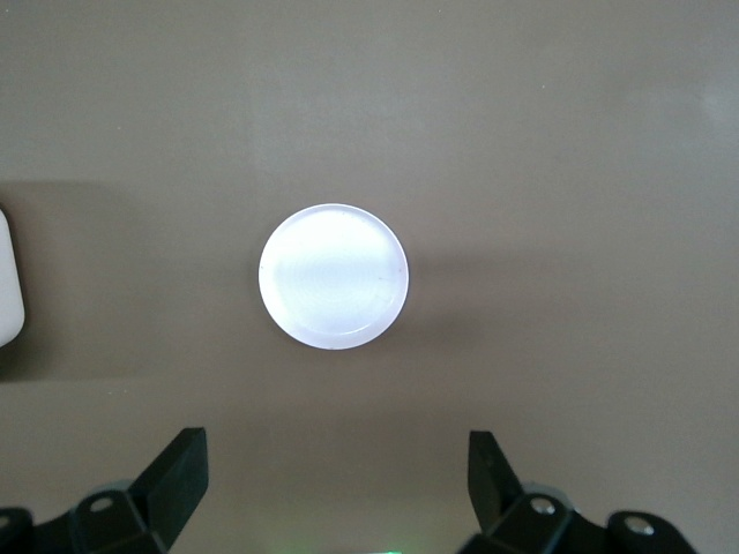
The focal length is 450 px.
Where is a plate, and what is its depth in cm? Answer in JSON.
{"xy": [331, 264], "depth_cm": 56.7}
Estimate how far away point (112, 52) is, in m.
0.509
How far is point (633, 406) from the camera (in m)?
0.620
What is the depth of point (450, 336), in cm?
59.2
